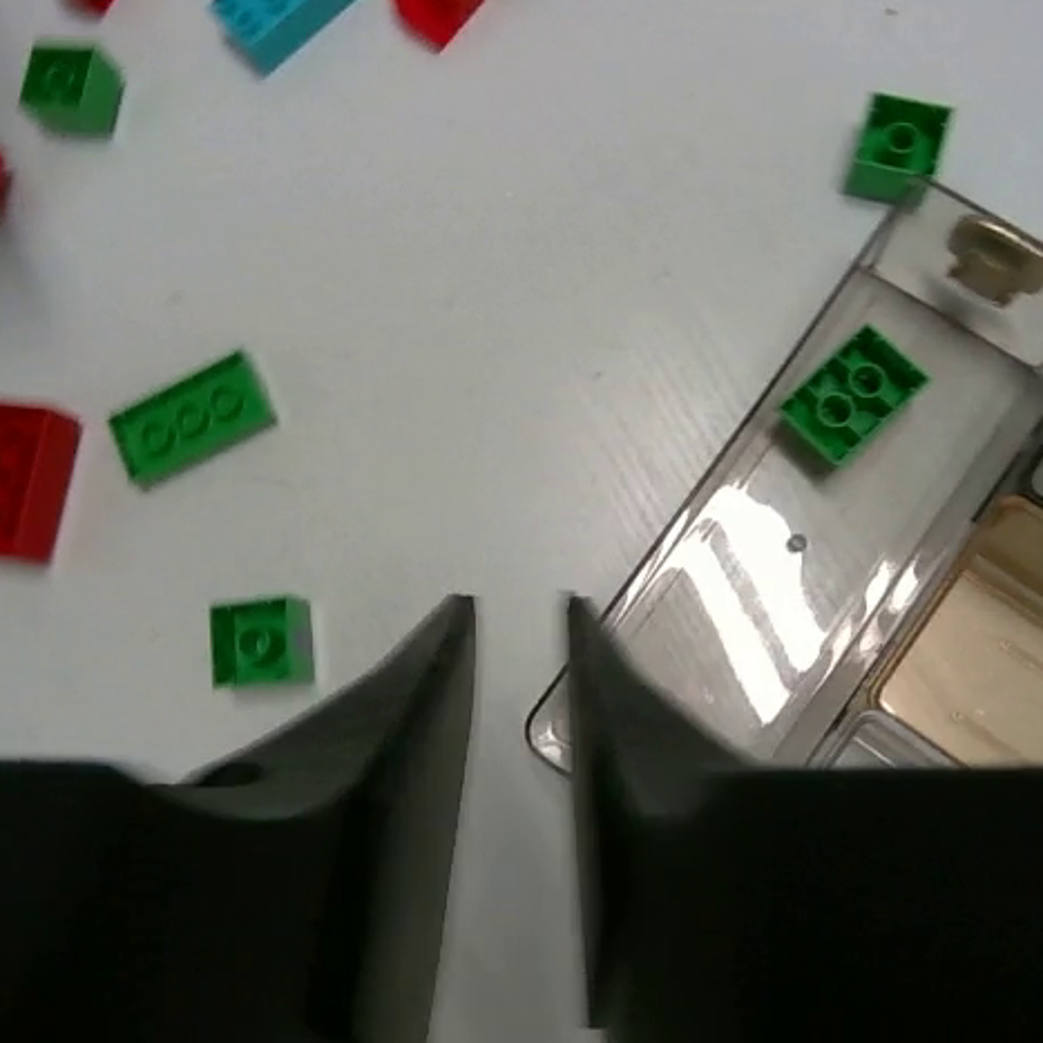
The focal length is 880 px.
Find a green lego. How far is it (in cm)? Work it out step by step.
Pixel: (852, 396)
Endpoints: (817, 367), (879, 429)
Size in the image = √((879 − 817)² + (429 − 367)²) = 88 px
Real size ≈ 3.2 cm
Distance from the camera = focal length × real size / size in the image = 880 × 3.2 / 88 = 32.0 cm
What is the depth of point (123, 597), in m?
0.356
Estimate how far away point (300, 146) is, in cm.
38.7
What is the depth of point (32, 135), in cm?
40.3
